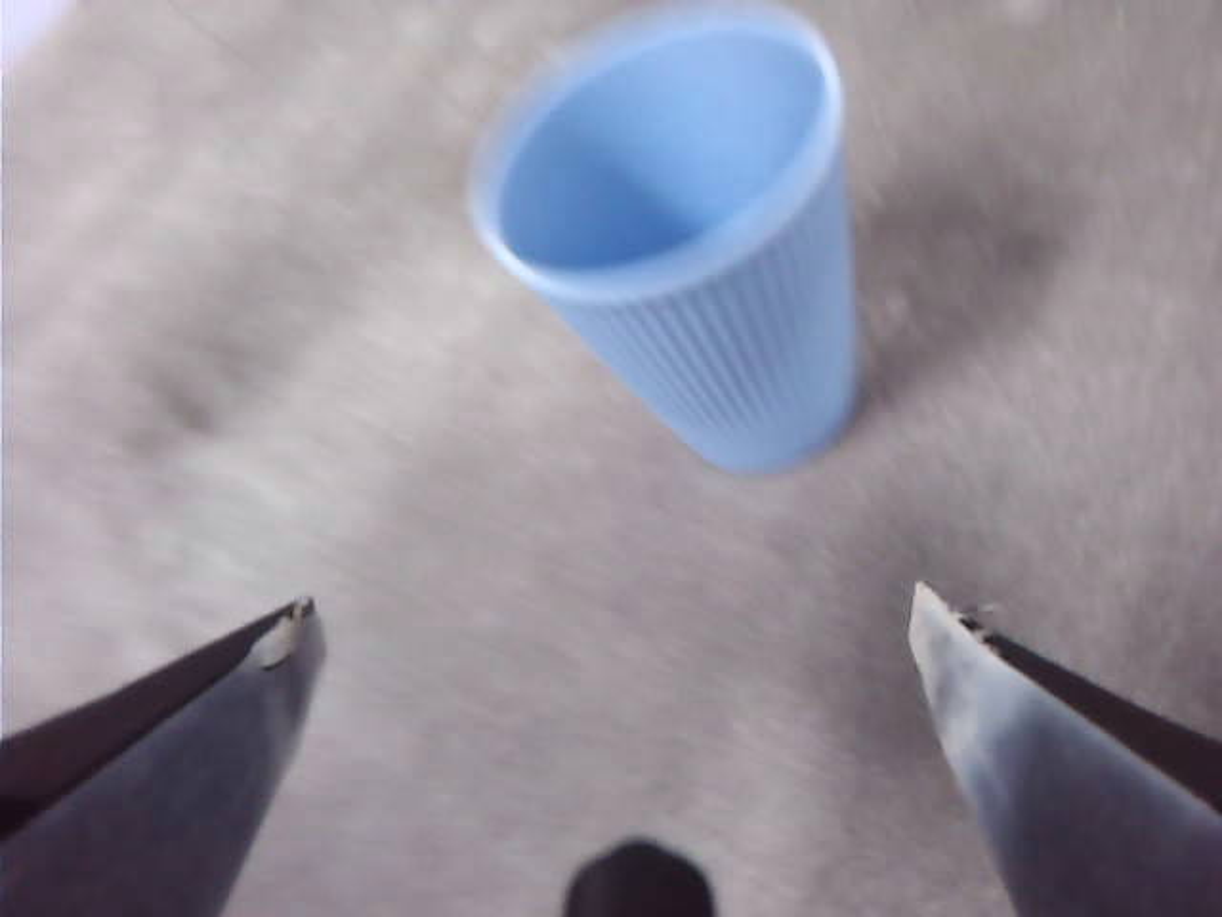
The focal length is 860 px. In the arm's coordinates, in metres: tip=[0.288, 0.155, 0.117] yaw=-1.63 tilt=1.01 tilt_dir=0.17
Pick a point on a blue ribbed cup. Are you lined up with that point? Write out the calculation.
Blue ribbed cup: at (659, 186)
Going straight down, the gripper lands at: (762, 784)
Offset right in the picture ≈ 0.000 m
Offset up in the picture ≈ 0.142 m
Picture right, in the arm's axes = (cos(yaw), sin(yaw)) = (cos(-1.63), sin(-1.63)) = (-0.059, -0.998)
Picture up, in the arm's axes = (-sin(yaw), cos(yaw)) = (0.998, -0.059)
Move = offset right · picture right + offset up · picture up = 0.000 · (-0.059, -0.998) + 0.142 · (0.998, -0.059) = (0.142, -0.008) m
New position = tip + move = (0.288, 0.155) + (0.142, -0.008) = (0.430, 0.147) m
Distance to move = √(0.142² + (-0.008)²) = 0.142 m
Lined up (within 0.02 m)? 0.142 ≥ 0.02, so no
